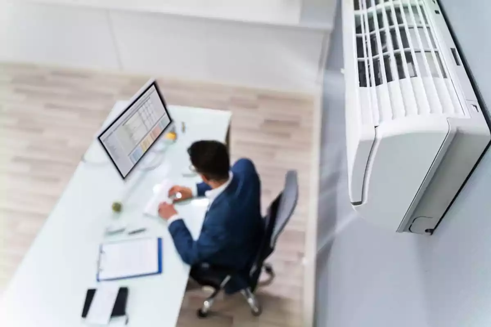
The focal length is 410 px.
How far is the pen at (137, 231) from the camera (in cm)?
171.6
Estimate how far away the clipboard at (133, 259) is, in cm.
161.9
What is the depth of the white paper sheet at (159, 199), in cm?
182.8
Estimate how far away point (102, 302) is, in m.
1.478
